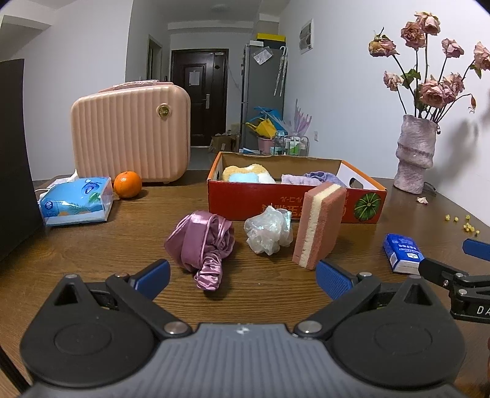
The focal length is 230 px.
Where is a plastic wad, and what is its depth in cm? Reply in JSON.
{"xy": [268, 229], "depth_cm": 27.9}
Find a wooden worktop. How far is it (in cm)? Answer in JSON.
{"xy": [92, 245], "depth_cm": 29.5}
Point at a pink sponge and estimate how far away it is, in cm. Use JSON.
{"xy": [318, 226], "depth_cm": 25.3}
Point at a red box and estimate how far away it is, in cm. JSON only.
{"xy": [275, 199], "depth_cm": 37.1}
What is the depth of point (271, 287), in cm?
25.2
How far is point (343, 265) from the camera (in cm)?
28.7
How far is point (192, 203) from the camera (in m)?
0.448
